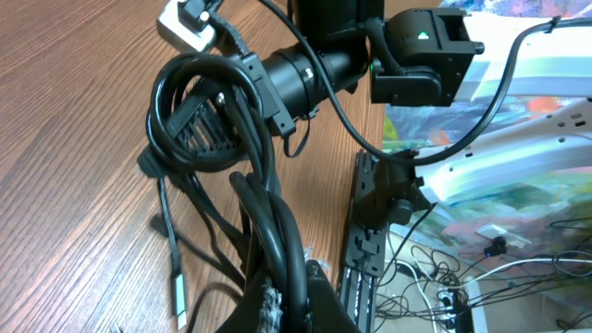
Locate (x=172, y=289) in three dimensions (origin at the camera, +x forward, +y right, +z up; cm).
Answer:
(38.1, -15.9, -15.7)

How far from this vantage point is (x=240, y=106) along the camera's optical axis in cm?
16.9

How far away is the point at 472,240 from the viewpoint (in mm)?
1541

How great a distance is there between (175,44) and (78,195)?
0.945 feet

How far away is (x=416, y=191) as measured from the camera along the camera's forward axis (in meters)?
0.392

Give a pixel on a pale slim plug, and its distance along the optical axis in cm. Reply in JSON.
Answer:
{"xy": [178, 296], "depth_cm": 37.8}

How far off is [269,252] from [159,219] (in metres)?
0.388

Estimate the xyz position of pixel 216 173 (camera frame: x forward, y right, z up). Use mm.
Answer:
(488, -130, -10)

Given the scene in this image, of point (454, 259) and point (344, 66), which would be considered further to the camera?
point (454, 259)

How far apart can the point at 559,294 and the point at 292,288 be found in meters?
2.107

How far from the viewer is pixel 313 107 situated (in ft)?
0.848

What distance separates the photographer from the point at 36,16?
0.514 m

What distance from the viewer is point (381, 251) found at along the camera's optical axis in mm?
494

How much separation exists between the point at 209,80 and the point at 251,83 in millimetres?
26

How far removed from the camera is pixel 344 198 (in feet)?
1.831

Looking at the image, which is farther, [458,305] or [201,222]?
[458,305]

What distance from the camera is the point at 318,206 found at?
528mm

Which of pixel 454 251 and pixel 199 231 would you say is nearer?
pixel 199 231
